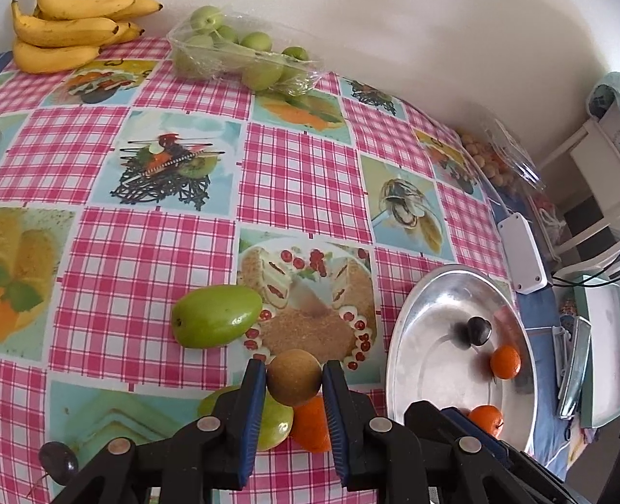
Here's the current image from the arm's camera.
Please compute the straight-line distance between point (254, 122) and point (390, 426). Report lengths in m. I get 0.291 metres.
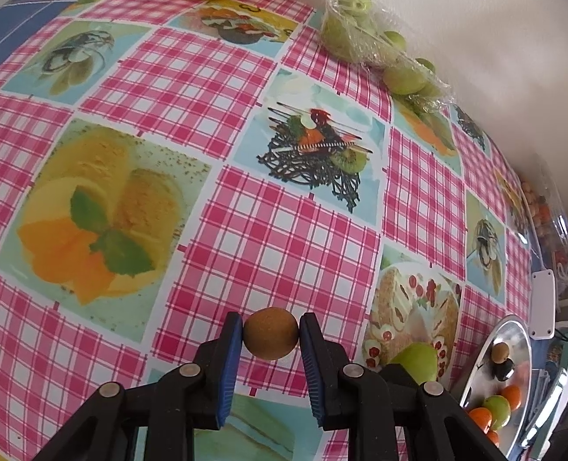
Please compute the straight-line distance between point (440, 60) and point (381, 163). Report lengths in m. I get 0.282 metres.
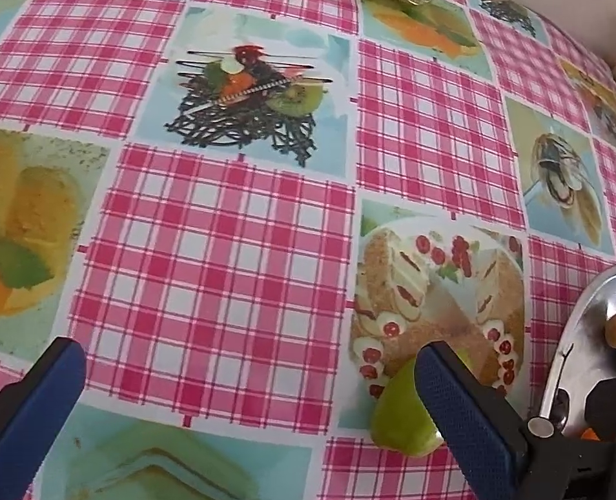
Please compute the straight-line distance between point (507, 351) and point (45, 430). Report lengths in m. I get 0.220 metres.
